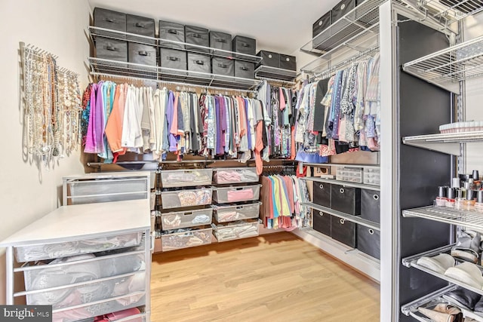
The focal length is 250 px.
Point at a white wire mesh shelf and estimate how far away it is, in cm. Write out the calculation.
Position in the image: (158, 41)
Endpoints: (89, 30), (261, 59)
Size in pixels = sqrt((261 - 89)**2 + (59 - 30)**2) = 174 px
Real size ~ 159.2 cm
Depth = focal length * real size / size in pixels = 250 * 159.2 / 174 = 228.7 cm
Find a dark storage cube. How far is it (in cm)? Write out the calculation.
Position in the image: (370, 205)
Endpoints: (367, 189), (373, 221)
Size in pixels = sqrt((373 - 367)**2 + (221 - 189)**2) = 33 px
Real size ~ 24.1 cm
Depth = focal length * real size / size in pixels = 250 * 24.1 / 33 = 182.6 cm
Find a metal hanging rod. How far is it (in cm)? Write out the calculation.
Position in the image: (167, 82)
Endpoints: (90, 73), (255, 91)
Size in pixels = sqrt((255 - 90)**2 + (91 - 73)**2) = 166 px
Real size ~ 149.2 cm
Depth = focal length * real size / size in pixels = 250 * 149.2 / 166 = 224.7 cm
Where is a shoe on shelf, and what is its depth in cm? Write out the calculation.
Position in the image: (437, 262)
Endpoints: (416, 262), (454, 262)
Size in pixels = 454 - 416 = 38 px
Real size ~ 19.1 cm
Depth = focal length * real size / size in pixels = 250 * 19.1 / 38 = 125.7 cm
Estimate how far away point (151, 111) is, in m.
2.223
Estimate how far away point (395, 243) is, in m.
1.294
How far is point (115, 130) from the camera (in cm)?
208.3
